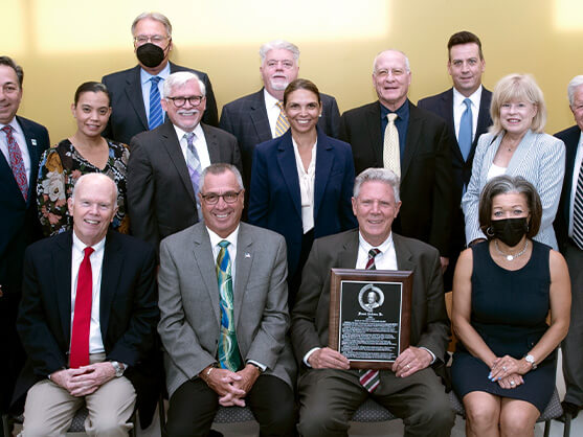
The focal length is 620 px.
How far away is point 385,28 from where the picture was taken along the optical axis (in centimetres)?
482

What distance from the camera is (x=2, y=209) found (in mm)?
3323

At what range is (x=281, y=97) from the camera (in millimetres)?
3959

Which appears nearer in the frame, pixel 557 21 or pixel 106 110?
pixel 106 110

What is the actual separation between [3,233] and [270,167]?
4.87 ft

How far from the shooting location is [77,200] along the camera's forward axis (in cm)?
296

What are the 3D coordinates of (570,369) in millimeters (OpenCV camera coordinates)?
(1620, 877, 3613)

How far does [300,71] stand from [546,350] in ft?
9.42

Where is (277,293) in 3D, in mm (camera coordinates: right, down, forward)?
(-68, 372, 3080)

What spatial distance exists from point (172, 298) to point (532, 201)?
179cm

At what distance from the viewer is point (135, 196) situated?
11.2 ft

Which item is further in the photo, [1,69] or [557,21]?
[557,21]

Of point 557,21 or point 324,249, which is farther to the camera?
point 557,21

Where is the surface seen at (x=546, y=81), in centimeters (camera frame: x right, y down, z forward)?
(200, -108, 488)

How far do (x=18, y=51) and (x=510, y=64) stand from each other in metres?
3.84

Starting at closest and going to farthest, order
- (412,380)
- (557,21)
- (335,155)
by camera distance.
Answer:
(412,380) < (335,155) < (557,21)

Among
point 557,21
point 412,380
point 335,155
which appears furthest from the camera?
point 557,21

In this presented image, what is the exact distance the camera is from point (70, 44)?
480cm

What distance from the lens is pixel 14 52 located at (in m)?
4.82

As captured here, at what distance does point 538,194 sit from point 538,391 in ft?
3.14

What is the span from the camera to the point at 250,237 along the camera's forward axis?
3074 mm

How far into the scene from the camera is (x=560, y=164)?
3.33 m

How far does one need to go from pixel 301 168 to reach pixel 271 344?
104 centimetres
